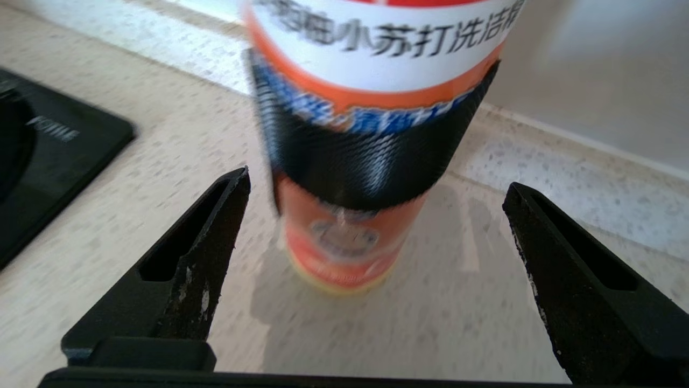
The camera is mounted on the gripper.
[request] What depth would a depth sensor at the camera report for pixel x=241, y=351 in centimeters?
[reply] 15.9 cm
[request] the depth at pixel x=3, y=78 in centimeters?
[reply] 22.5 cm
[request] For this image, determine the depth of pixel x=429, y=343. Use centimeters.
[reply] 16.8 cm
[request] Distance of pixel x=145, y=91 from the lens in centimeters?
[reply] 23.7 cm
